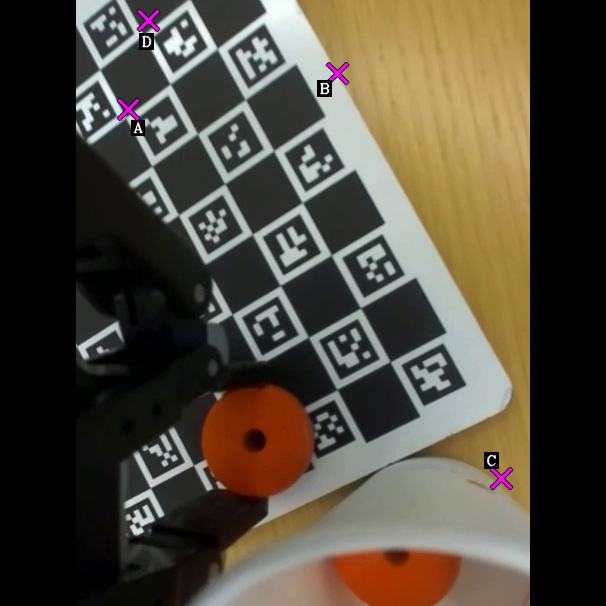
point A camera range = 0.184 m.
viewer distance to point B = 0.169 m.
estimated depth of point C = 0.157 m.
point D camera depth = 0.183 m.
